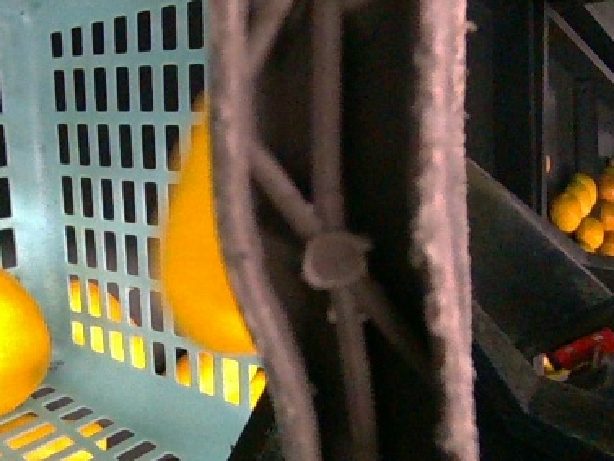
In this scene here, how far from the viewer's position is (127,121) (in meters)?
0.294

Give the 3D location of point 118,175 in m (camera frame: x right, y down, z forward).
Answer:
(-0.090, -0.026, 0.304)

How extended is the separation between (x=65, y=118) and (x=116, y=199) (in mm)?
51

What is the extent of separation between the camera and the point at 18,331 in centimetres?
28.9

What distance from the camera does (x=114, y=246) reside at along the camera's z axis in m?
0.316

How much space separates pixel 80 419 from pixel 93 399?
1.4 cm

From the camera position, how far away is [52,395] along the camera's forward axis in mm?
328

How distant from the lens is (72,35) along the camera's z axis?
0.998 feet

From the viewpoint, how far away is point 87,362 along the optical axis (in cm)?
34.2

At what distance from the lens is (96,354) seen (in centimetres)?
34.2

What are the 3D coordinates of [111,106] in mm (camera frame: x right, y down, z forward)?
(-91, -58, 298)

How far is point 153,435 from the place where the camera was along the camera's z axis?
30.2 cm

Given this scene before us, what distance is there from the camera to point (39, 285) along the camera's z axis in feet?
1.098

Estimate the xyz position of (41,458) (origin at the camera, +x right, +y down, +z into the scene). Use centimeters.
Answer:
(-11.9, 10.2, 28.2)

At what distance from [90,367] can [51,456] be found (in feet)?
0.204

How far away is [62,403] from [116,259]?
81 mm

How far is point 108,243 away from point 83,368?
74mm

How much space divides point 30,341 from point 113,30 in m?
0.148
